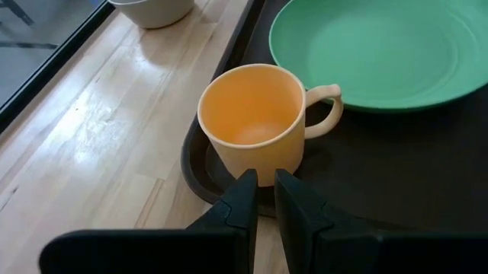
1. Along the gripper's pointing direction, would the cup near (x=255, y=102) lie beyond a 60 mm advance? Write 1 for yes and 0 for no.
1
2. How far left or right should I steer the arm to line up with the cream handle near (x=322, y=92)? In mm, please. A rough figure will do. Positive means right.
+54
3. Where does the plate near (x=397, y=49) lie vertically with respect to the gripper's line of approach, according to the wrist camera? In mm, please. A rough figure will do. Count down as positive.
-57
4. Left or right of the gripper: the plate near (x=397, y=49)?
right
5. How far forward along the tool axis does the plate near (x=397, y=49) sit relative to the gripper's fingertips? In mm, please. A rough figure will do.
242
6. Which direction along the image's vertical axis must the gripper shift to point at the cream handle near (x=322, y=92)?
up
7. In gripper-forward terms, how far away is the cream handle near (x=322, y=92) from the tips? In mm, please. A rough figure will do.
112
